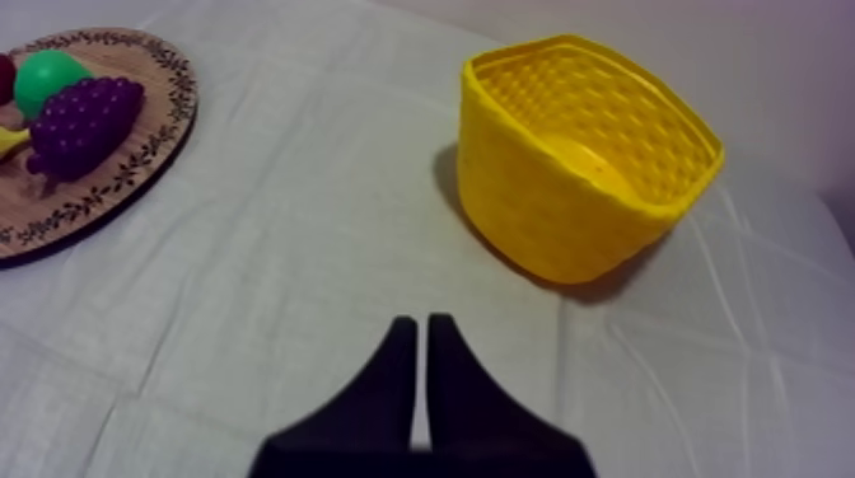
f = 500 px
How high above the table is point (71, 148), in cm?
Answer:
Its height is 3.2 cm.
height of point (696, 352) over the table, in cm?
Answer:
Its height is 0.0 cm.
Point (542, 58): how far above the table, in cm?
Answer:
It's 8.4 cm up.
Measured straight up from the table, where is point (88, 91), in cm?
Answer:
It's 4.7 cm up.
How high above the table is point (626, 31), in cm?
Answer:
Its height is 7.7 cm.
